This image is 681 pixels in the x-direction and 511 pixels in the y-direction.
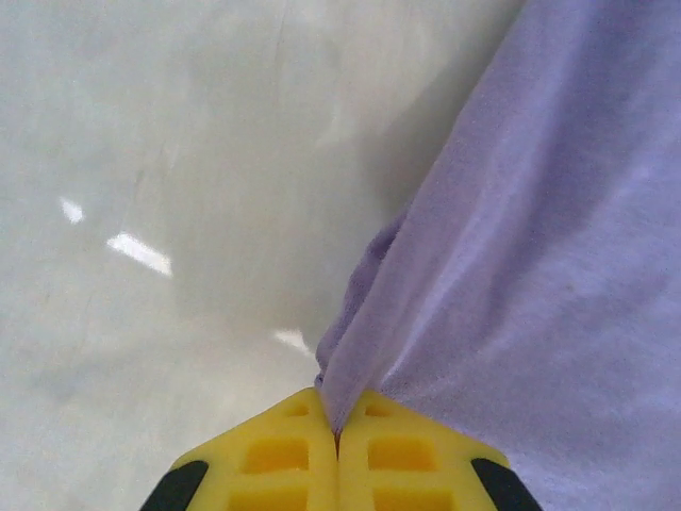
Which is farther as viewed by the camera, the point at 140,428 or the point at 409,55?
the point at 140,428

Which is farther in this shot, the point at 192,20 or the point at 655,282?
the point at 655,282

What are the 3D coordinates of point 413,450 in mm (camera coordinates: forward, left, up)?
(70, -13, -33)

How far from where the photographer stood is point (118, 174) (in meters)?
0.089

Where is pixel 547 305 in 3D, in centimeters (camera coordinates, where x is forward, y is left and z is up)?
(11.3, -5.8, -1.3)

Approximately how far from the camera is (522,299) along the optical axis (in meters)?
0.111

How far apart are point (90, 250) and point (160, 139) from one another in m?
0.030

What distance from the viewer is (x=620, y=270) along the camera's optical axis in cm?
11.2

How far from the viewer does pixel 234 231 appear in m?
0.098

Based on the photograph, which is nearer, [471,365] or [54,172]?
[54,172]

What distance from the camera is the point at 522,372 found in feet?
0.392

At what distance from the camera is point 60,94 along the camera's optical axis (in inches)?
3.23

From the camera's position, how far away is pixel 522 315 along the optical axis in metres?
0.113

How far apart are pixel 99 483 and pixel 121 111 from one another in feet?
0.342

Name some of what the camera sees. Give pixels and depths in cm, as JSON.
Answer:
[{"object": "purple cloth", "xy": [511, 245], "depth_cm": 10.6}]

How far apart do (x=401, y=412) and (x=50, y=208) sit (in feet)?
0.279

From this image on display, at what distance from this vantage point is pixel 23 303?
0.317ft

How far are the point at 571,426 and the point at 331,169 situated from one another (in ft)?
0.362
